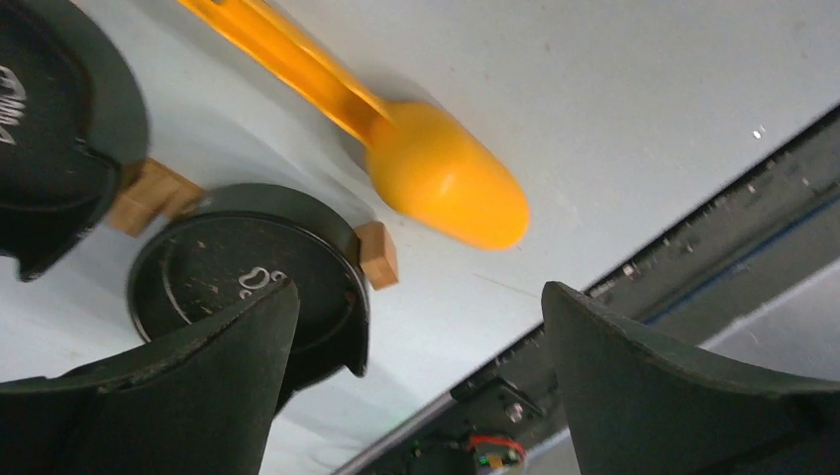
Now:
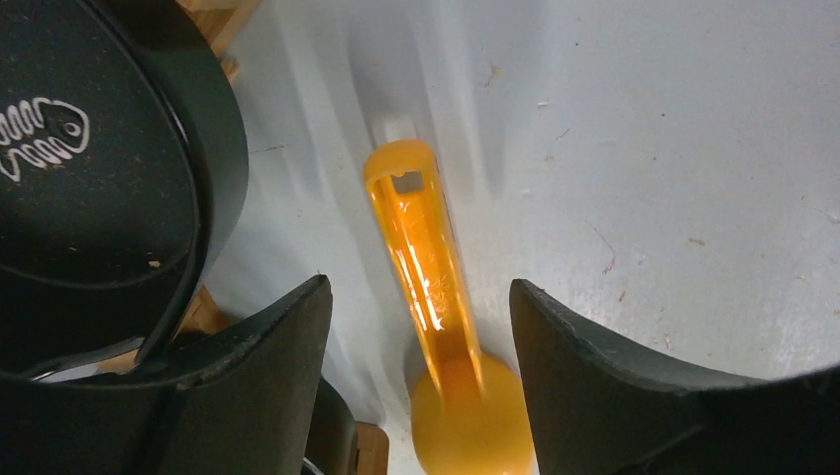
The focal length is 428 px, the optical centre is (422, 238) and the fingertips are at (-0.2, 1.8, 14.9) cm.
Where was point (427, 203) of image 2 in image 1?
out of view
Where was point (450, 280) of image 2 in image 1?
[307, 53]
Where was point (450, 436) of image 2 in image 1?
[387, 164]
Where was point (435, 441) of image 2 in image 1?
[382, 176]
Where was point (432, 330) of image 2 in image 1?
[340, 110]
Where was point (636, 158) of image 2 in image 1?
out of view
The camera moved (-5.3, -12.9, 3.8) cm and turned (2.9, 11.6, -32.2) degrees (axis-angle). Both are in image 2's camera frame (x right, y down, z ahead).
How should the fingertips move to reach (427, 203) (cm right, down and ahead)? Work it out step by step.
Same point in image 1: out of view, so can't triangulate
Depth ≈ 14.5 cm
Right of the camera = (x - centre x) * depth / focal length = (427 - 422) * 14.5 / 428 = 0.2 cm
Down from the camera = (y - centre y) * depth / focal length = (203 - 238) * 14.5 / 428 = -1.2 cm
From the fingertips = (right, down, depth) - fingertips = (0.2, -1.2, 14.5) - (-0.2, 1.8, 14.9) = (0.4, -3.0, -0.4) cm
Would the fingertips close on that exact spot? no
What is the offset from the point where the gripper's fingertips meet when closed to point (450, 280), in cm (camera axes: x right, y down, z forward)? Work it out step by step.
Same point in image 1: (307, 53)
Lens distortion: small
With the camera's turn undone = (307, 53) rotated by (-2.9, -11.6, 32.2) degrees = (334, 11)
Shift in y = 11 - 280 = -269 px
Pixels from centre = 11 - 238 = -227 px
Depth = (focal length * move down - pixels from centre * move ahead) / shift = (428 * (-12.9) - (-227) * 3.8) / (-269) = (-5521.2 - (-862.6)) / (-269) = -4658.6 / (-269) = 17.3 cm
Right of the camera = (x - centre x) * depth / focal length = (450 - 422) * 17.3 / 428 = 1.1 cm
Down from the camera = (y - centre y) * depth / focal length = (280 - 238) * 17.3 / 428 = 1.7 cm
From the fingertips = (right, down, depth) - fingertips = (1.1, 1.7, 17.3) - (-0.2, 1.8, 14.9) = (1.3, -0.1, 2.4) cm
Would the fingertips close on that exact spot? no
